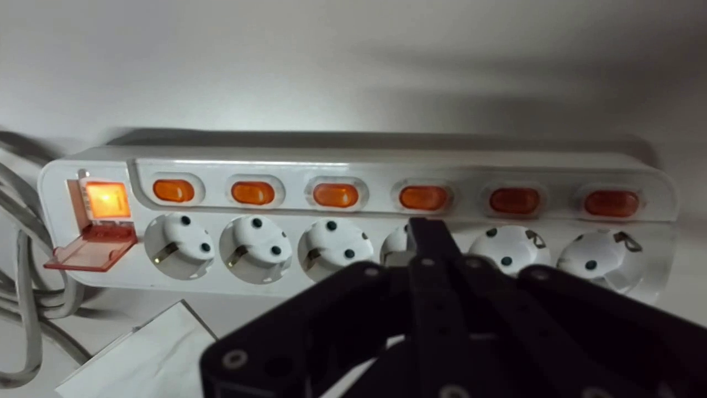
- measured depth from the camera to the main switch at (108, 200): 21.4 cm
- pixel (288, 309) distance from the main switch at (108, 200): 16.1 cm
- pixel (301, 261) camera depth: 21.3 cm
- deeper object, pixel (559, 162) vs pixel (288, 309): pixel (559, 162)
